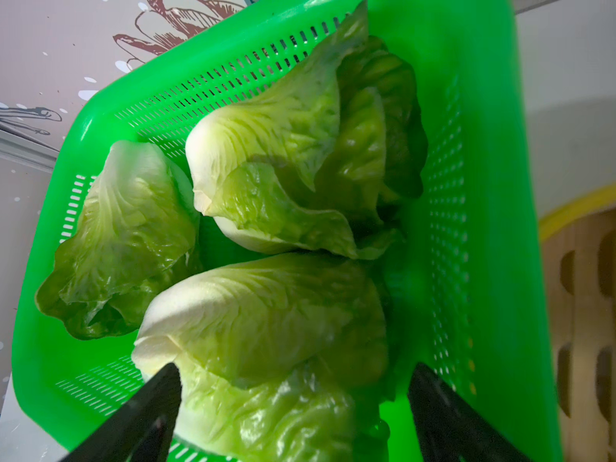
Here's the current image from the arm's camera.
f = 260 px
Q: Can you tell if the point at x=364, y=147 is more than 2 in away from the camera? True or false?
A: true
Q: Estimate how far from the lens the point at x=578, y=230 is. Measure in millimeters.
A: 134 mm
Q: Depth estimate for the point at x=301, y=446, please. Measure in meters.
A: 0.101 m
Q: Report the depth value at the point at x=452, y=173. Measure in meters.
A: 0.118 m
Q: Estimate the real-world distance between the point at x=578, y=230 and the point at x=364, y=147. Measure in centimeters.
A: 11.5 cm
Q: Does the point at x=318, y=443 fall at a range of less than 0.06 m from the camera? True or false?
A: false
